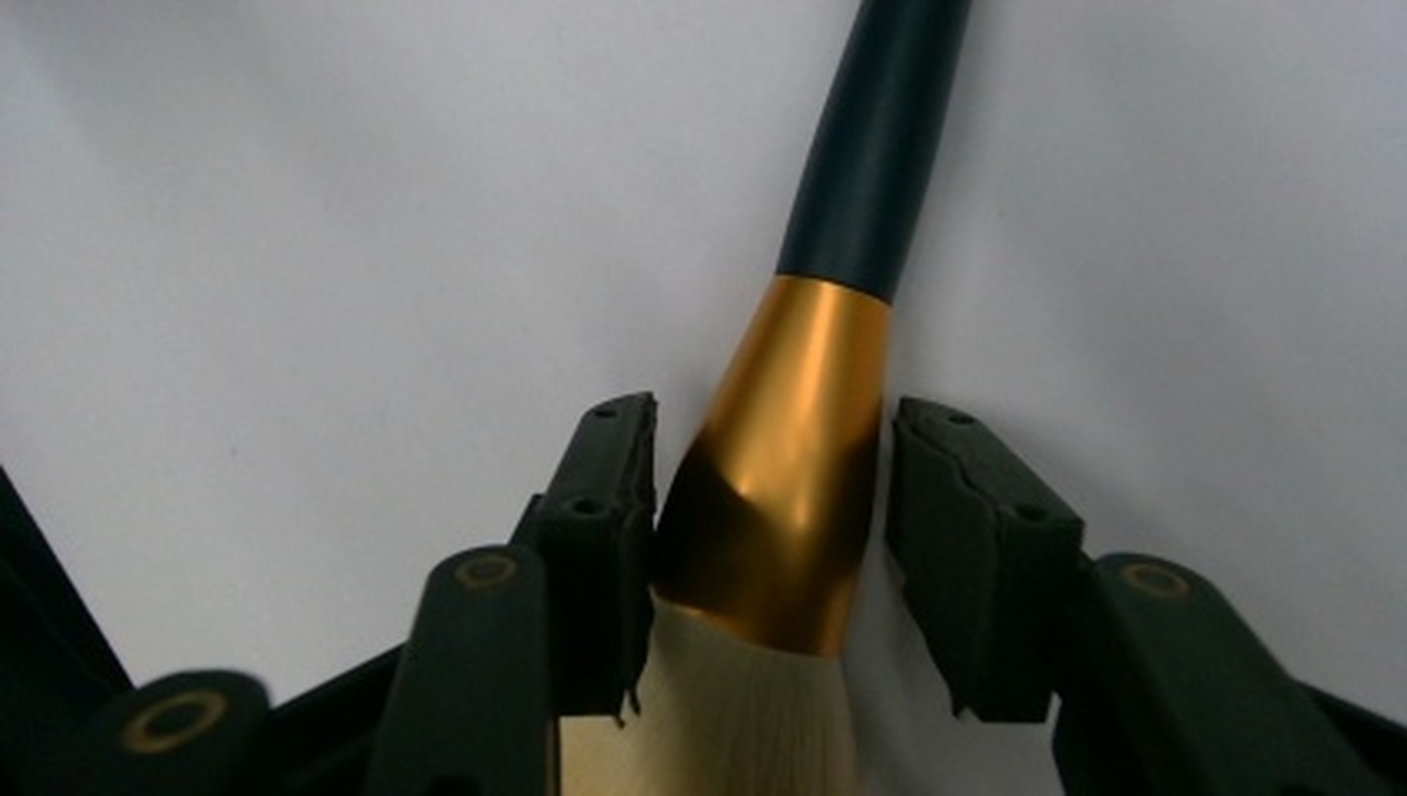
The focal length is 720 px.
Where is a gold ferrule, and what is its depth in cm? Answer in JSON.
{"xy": [764, 522], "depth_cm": 7.9}
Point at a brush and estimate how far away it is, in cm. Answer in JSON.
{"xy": [741, 731], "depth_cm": 7.6}
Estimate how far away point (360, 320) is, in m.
0.125
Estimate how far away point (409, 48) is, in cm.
12.2
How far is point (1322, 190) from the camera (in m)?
0.098
